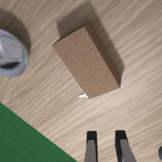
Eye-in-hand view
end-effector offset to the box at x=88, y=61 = left: 2 cm; up: 0 cm; forward: 27 cm
